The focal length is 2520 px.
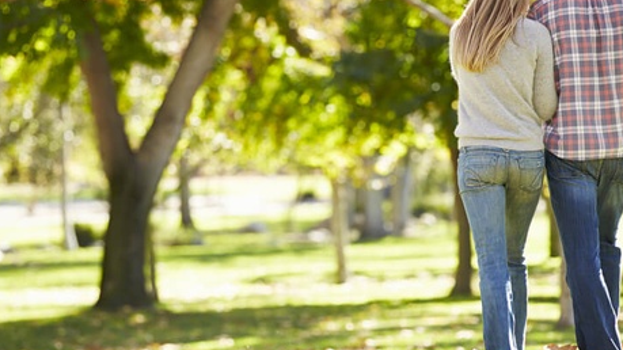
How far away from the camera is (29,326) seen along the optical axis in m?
35.6

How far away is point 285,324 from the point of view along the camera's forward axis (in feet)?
113

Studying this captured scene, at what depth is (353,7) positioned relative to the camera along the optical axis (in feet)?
160

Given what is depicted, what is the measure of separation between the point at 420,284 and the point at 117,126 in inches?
575

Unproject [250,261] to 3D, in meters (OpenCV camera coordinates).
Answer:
(-1.70, 2.40, 70.03)

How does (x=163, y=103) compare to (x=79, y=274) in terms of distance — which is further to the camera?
(x=79, y=274)

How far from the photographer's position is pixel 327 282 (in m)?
55.4

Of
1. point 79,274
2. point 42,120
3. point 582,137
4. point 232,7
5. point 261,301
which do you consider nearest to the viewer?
point 582,137

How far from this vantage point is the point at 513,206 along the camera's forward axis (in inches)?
465

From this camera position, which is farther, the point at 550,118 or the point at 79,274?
the point at 79,274

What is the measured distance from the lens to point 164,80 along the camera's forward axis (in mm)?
69486

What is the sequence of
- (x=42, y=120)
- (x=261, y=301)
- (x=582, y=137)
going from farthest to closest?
(x=42, y=120), (x=261, y=301), (x=582, y=137)

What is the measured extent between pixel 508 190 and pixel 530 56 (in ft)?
2.22

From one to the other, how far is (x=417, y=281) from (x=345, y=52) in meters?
13.7

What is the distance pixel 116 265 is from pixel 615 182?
1101 inches

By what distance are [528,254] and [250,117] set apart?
26.3 m

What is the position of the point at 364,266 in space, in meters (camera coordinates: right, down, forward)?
(1.36, 2.36, 64.87)

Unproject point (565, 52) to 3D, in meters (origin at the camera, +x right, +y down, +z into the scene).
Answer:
(1.15, -0.55, 11.40)

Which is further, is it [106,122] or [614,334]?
[106,122]

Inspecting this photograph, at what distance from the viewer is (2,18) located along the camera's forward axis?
34.4 m

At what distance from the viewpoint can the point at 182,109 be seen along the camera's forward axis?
38196 mm

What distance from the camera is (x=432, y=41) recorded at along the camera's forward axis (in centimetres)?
3777

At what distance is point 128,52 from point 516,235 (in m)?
30.4
